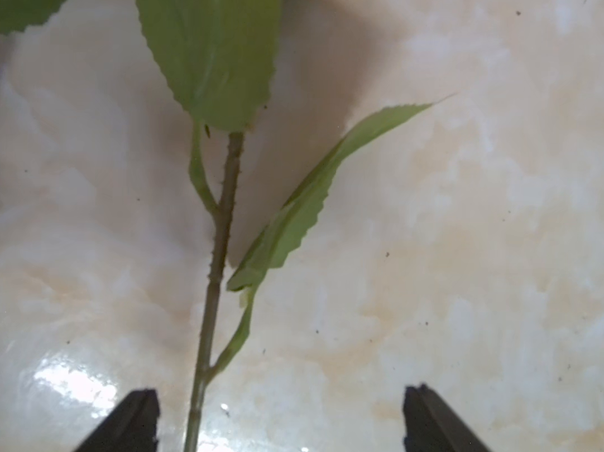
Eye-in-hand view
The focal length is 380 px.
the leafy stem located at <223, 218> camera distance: 14.2 centimetres
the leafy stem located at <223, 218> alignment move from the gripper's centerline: 2.1 centimetres to the left, then 1.7 centimetres up
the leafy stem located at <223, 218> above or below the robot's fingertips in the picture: above
